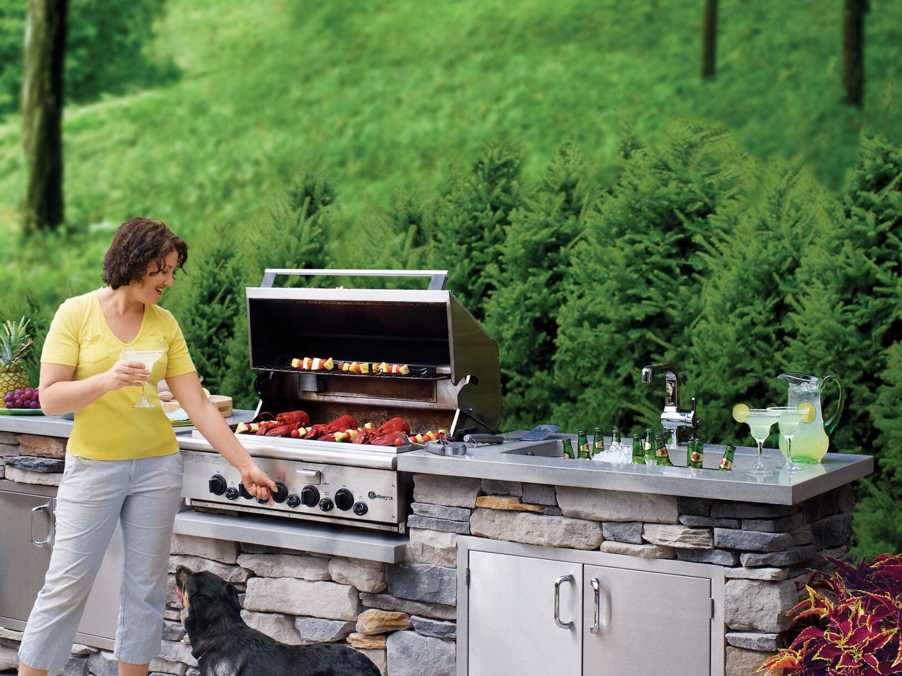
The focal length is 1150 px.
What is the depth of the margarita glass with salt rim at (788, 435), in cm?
356.4
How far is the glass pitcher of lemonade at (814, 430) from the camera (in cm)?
357.8
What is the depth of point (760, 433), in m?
3.60
